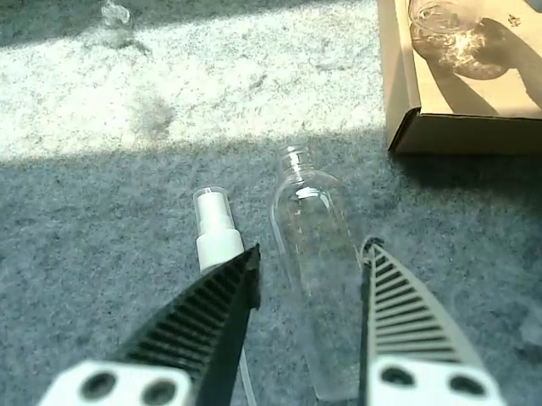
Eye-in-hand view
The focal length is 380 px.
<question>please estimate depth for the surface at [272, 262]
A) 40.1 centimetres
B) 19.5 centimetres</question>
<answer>B)</answer>
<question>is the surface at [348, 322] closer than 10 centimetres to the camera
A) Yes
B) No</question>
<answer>B)</answer>
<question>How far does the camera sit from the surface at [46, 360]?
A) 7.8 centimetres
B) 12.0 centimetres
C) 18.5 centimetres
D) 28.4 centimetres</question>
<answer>C)</answer>
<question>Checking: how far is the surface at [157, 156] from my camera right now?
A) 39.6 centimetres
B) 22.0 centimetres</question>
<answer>B)</answer>
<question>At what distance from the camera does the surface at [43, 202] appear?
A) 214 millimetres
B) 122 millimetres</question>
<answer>A)</answer>
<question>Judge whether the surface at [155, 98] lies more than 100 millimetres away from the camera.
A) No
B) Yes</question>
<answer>B)</answer>
